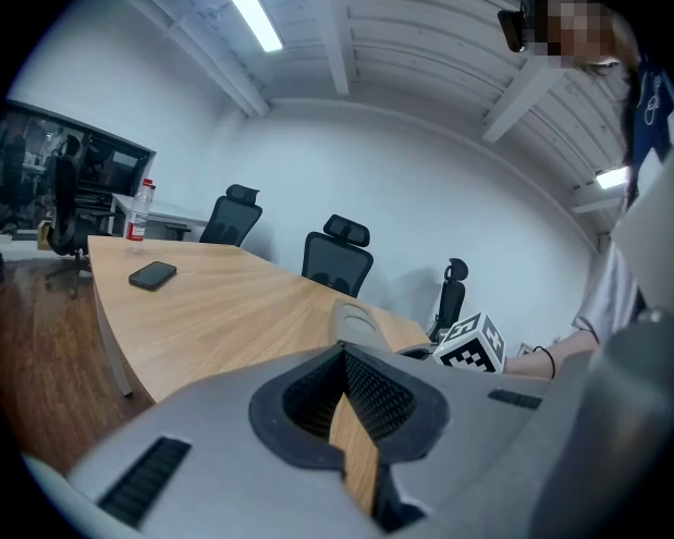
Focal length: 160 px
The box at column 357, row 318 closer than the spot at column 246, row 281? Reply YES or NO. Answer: YES.
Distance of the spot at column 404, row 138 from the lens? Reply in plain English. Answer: Maybe 1.41 m.
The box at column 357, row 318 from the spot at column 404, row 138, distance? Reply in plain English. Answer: 1.94 m
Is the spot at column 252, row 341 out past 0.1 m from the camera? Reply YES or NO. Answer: YES.
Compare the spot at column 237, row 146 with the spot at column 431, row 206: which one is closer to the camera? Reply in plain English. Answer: The spot at column 431, row 206.
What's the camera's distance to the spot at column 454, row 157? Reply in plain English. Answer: Maybe 1.32 m.
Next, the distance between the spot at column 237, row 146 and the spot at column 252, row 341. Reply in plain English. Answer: Around 2.62 m, point to point.
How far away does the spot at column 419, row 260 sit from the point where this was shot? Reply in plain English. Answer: Close to 1.51 m.
